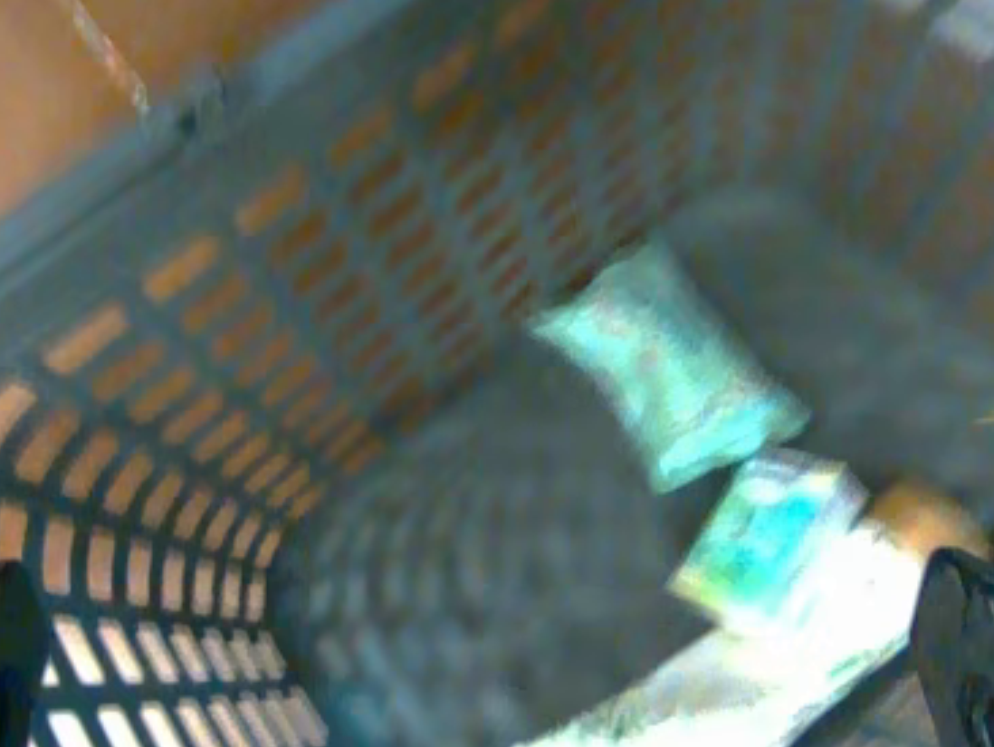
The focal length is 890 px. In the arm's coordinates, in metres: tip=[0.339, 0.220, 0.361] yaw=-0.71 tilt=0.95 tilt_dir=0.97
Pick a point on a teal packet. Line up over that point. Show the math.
Teal packet: pixel (704, 408)
Spot straight below the gripper: (591, 713)
Gap right in the picture ≈ 0.058 m
Gap up in the picture ≈ 0.126 m
Picture right, in the arm's axes = (cos(yaw), sin(yaw)) = (cos(-0.71), sin(-0.71)) = (0.758, -0.652)
Picture up, in the arm's axes = (-sin(yaw), cos(yaw)) = (0.652, 0.758)
Move = gap right × picture right + gap up × picture up = 0.058 × (0.758, -0.652) + 0.126 × (0.652, 0.758) = (0.126, 0.058) m
New position = tip + move = (0.339, 0.220) + (0.126, 0.058) = (0.465, 0.278) m
Length of the move = √(0.126² + 0.058²) = 0.139 m
Already lined up (within 0.02 m)? 0.139 ≥ 0.02, so no
